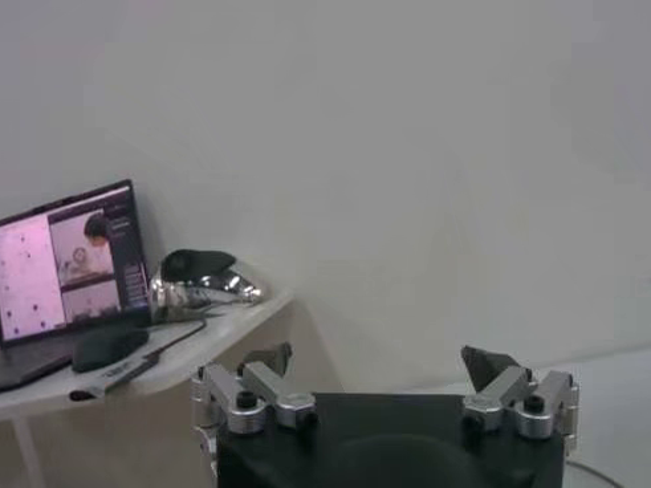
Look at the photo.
Depth to pixel (x=633, y=364), please. Use inches. Round it. Answer in a sentence.
Answer: Pixel (x=633, y=364) sits 22 inches from the camera.
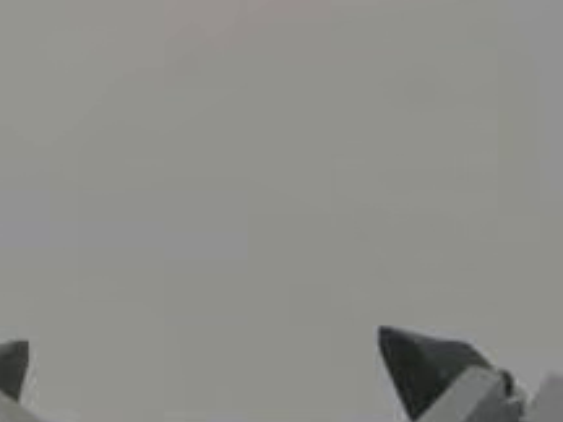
Depth to pixel (x=517, y=42), please. Use inches. Round it. Answer in a sentence.
Answer: Pixel (x=517, y=42) sits 21 inches from the camera.
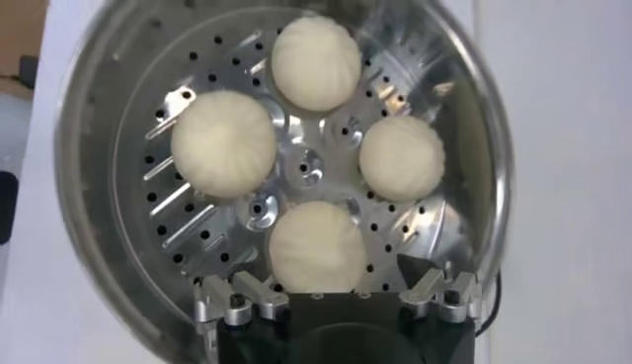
Depth to pixel (x=459, y=313), please. Use inches. Round it. Answer in a sentence.
Answer: Pixel (x=459, y=313) sits 6 inches from the camera.
